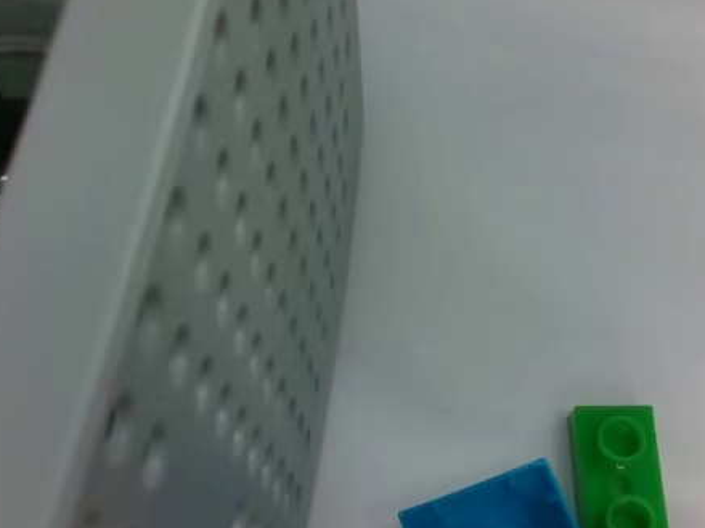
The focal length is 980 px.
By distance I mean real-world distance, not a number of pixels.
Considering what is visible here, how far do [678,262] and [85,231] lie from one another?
0.602 ft

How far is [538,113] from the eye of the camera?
23.8 cm

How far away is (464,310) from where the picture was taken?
0.722 feet

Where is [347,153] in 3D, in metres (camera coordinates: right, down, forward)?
(-0.001, -0.022, 0.196)

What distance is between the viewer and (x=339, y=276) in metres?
0.200

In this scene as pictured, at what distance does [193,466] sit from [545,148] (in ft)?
0.495

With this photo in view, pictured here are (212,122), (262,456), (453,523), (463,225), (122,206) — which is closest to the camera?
(122,206)

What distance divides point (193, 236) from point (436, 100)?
6.12 inches

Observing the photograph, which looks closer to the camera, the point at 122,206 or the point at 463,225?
the point at 122,206

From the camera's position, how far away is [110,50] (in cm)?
6.5

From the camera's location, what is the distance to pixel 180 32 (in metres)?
0.065

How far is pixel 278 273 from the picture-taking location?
0.448ft

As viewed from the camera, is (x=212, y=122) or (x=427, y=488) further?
(x=427, y=488)

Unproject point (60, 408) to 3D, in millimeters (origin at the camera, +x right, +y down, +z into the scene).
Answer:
(-17, 8, 56)

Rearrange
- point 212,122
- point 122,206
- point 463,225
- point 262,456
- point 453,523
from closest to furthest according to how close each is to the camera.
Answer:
point 122,206, point 212,122, point 262,456, point 453,523, point 463,225

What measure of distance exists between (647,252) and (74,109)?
180 millimetres

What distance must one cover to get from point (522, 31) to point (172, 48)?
0.637 feet

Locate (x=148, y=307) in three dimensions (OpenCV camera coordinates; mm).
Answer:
(-18, 4, 83)

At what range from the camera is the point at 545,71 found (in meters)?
0.242

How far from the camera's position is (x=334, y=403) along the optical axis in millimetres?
214

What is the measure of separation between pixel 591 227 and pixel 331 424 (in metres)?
0.074

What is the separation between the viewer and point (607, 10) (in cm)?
24.7

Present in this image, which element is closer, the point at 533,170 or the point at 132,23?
the point at 132,23
